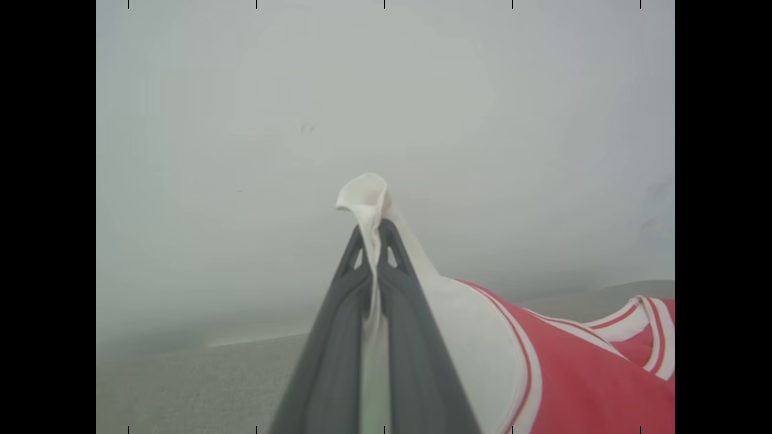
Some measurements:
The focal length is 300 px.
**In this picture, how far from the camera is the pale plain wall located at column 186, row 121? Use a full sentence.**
The depth of the pale plain wall located at column 186, row 121 is 38.2 cm.

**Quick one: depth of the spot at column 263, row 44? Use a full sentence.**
The distance between the lens and the spot at column 263, row 44 is 35.5 cm.

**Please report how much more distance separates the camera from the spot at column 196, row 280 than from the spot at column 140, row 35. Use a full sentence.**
The range offset of the spot at column 196, row 280 beyond the spot at column 140, row 35 is 17.4 cm.

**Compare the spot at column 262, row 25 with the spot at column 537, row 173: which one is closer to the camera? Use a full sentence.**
The nearer to the camera, of the spot at column 262, row 25 and the spot at column 537, row 173, is the spot at column 262, row 25.

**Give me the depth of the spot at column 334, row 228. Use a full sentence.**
In this image, the depth of the spot at column 334, row 228 is roughly 49.5 cm.

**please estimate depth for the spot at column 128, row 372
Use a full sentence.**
Along the camera's viewing axis, the spot at column 128, row 372 is 36.6 cm out.

